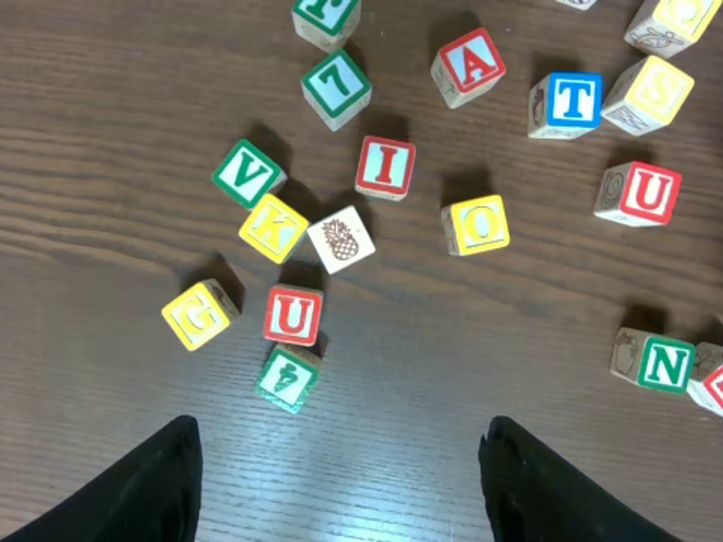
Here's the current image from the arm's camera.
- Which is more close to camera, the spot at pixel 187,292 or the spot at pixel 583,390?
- I'd say the spot at pixel 187,292.
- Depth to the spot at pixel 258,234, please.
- Around 10.9 inches.
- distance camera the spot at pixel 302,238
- Close to 11.9 inches.
